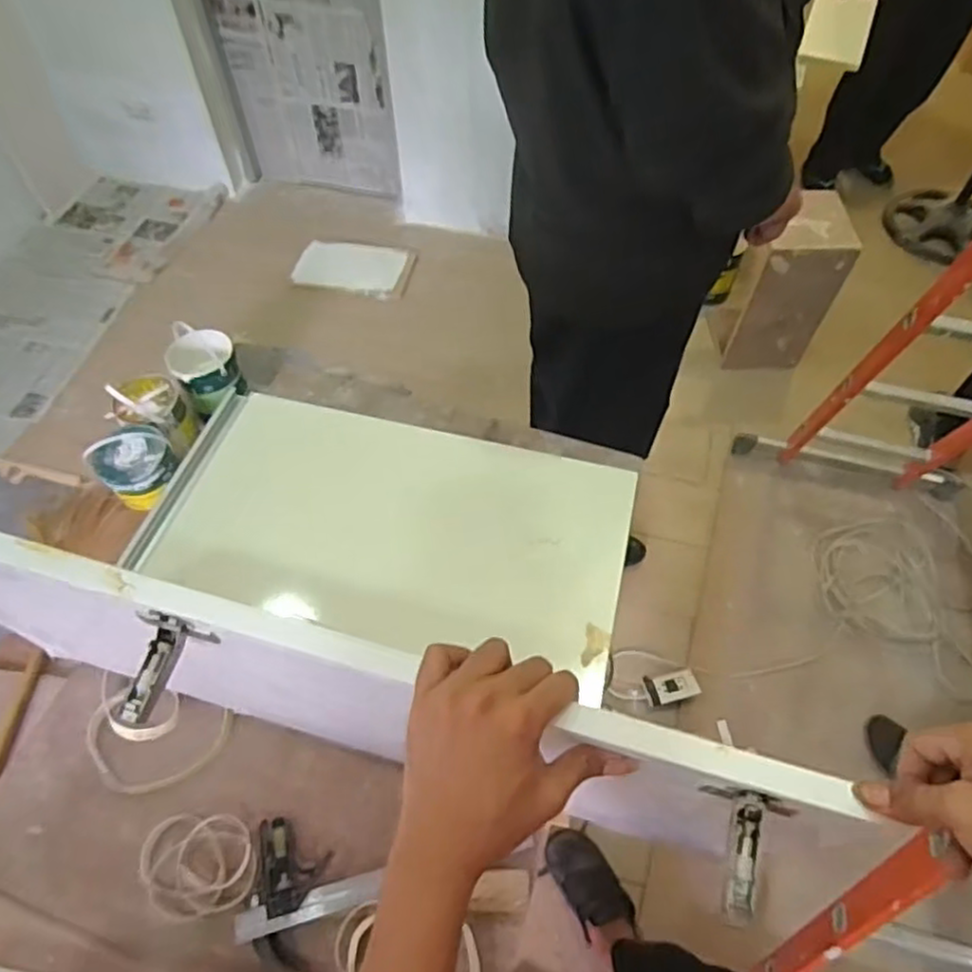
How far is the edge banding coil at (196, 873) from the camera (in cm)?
73.6
